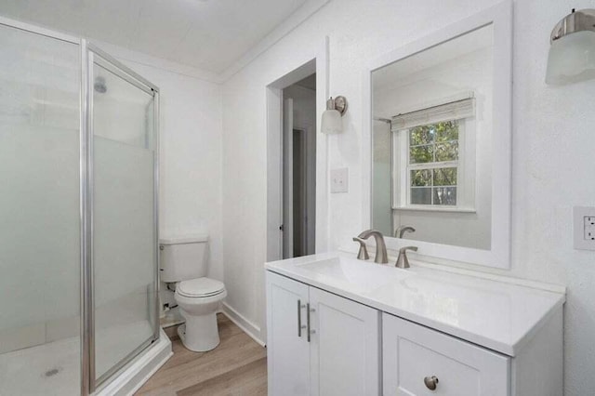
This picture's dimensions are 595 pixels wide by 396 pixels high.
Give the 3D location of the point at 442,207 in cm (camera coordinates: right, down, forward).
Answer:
(62, 4, 122)

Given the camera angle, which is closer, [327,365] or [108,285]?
[327,365]

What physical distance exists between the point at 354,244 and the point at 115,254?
1483 mm

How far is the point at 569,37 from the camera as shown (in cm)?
81

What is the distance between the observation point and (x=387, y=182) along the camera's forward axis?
1.44 m

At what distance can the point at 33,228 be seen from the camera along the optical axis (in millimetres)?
1844

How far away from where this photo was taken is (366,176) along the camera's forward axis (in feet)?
4.90

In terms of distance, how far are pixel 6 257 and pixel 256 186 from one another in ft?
5.39

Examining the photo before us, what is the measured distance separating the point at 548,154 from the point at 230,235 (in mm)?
2442

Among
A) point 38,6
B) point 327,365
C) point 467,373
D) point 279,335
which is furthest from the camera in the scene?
point 38,6

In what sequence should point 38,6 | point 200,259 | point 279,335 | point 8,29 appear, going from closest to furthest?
point 279,335 → point 8,29 → point 38,6 → point 200,259

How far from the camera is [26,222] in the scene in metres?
1.83

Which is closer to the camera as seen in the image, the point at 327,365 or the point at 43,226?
the point at 327,365

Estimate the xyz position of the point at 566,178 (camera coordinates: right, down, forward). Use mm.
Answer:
(838, -62, 894)

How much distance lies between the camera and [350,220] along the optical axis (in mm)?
1588

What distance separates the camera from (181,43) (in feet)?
7.57

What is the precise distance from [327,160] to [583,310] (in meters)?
1.23

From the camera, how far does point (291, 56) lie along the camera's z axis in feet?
6.57

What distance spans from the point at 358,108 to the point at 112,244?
1.68 meters

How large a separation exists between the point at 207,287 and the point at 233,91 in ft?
5.84

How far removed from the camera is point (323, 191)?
1739 mm

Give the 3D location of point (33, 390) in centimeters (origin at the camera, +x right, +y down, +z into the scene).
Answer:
(-144, 106, 157)

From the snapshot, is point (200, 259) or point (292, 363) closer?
point (292, 363)
